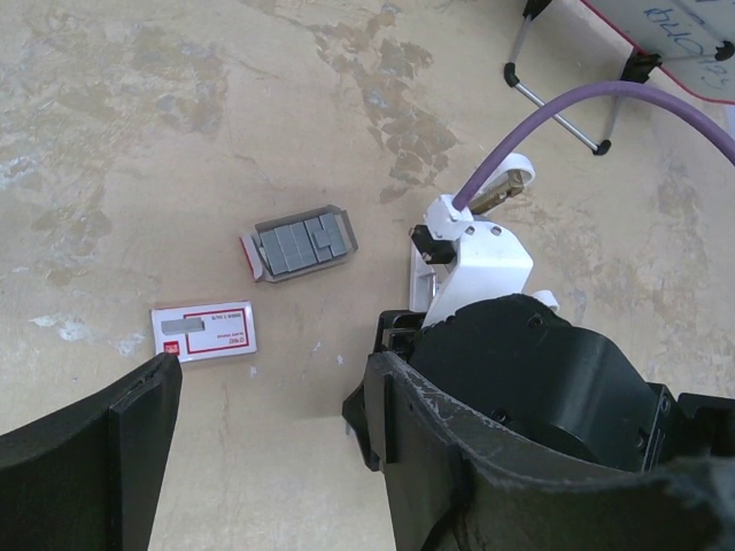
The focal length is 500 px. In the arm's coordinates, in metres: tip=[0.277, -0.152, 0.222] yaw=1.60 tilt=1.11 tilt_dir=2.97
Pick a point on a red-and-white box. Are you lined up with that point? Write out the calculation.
Red-and-white box: at (204, 332)
Spot straight below the gripper: (175, 383)
Error right in the picture ≈ 0.015 m
Error up in the picture ≈ 0.034 m
Picture right, in the arm's axes = (cos(yaw), sin(yaw)) = (cos(1.60), sin(1.60)) = (-0.029, 1.000)
Picture up, in the arm's axes = (-sin(yaw), cos(yaw)) = (-1.000, -0.029)
Move = error right * picture right + error up * picture up = 0.015 * (-0.029, 1.000) + 0.034 * (-1.000, -0.029) = (-0.034, 0.014) m
Target = tip + move = (0.277, -0.152) + (-0.034, 0.014) = (0.243, -0.138) m
Length of the move = sqrt((-0.034)^2 + 0.014^2) = 0.037 m
Lined up (within 0.02 m)? 0.037 >= 0.02, so no
